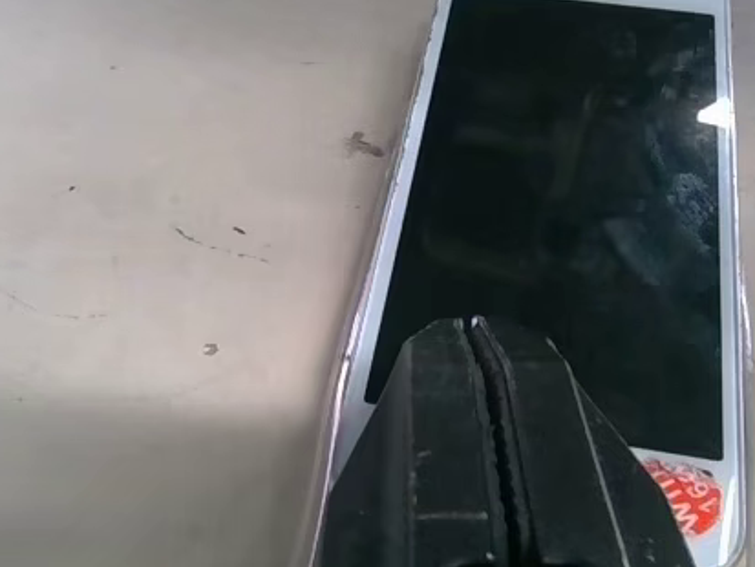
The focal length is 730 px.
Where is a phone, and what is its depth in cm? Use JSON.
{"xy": [562, 194], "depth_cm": 11.6}
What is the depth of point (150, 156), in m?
0.140
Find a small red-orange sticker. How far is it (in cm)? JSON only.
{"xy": [691, 492], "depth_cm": 9.3}
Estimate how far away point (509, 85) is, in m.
0.128
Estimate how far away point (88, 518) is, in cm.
10.6
